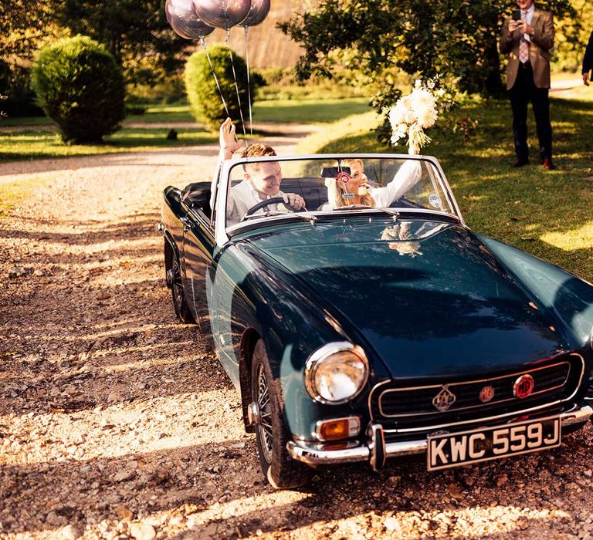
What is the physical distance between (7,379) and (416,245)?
287 cm

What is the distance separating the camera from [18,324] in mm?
5996

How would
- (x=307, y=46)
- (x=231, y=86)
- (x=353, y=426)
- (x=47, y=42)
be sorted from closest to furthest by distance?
(x=353, y=426) < (x=307, y=46) < (x=231, y=86) < (x=47, y=42)

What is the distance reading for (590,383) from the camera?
336cm

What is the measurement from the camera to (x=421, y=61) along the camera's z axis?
35.3 ft

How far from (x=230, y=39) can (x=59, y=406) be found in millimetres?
34122

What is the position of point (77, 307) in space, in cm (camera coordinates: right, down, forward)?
(-196, 34, 646)

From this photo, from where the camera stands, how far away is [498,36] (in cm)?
1295

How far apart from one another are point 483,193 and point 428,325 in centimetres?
721

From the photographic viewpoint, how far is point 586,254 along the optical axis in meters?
7.05

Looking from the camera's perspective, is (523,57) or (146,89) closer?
(523,57)

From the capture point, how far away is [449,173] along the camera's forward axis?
37.8 ft

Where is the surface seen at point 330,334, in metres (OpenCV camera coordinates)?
(0.14, 0.27, 3.04)

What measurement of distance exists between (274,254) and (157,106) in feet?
115

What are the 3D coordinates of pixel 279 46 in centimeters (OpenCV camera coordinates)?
(-99, -1279, 4131)

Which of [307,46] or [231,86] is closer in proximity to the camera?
[307,46]

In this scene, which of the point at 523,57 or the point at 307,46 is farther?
the point at 307,46

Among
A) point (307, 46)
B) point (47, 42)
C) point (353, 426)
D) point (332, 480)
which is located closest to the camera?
point (353, 426)

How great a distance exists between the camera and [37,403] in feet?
14.8

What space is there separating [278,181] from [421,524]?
2344mm

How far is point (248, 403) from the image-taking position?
12.1ft

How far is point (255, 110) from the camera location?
3055 cm

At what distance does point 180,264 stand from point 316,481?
97.4 inches
